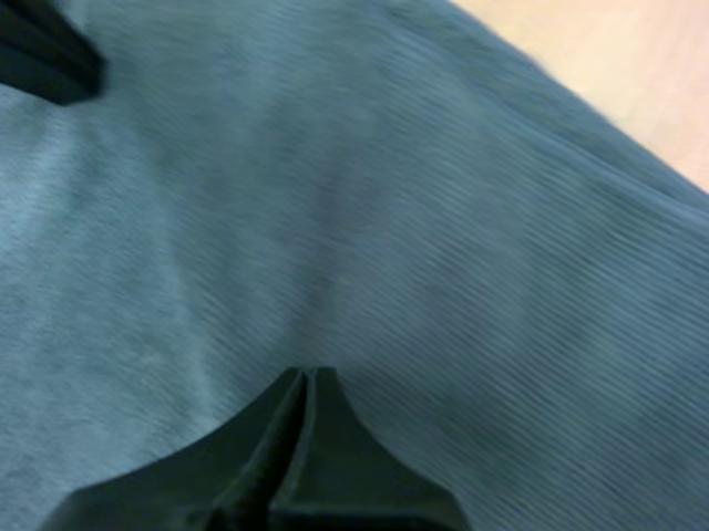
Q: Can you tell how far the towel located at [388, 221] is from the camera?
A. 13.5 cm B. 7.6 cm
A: A
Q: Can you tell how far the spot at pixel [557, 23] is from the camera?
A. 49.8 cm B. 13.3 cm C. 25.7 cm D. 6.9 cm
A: B
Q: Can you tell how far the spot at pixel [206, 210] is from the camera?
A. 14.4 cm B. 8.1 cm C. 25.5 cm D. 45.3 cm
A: A
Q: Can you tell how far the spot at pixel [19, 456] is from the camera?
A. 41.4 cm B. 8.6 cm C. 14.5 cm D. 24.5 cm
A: C
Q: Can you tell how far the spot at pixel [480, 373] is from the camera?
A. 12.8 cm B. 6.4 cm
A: A
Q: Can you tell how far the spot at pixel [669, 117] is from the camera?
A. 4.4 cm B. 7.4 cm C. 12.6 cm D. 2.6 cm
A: C
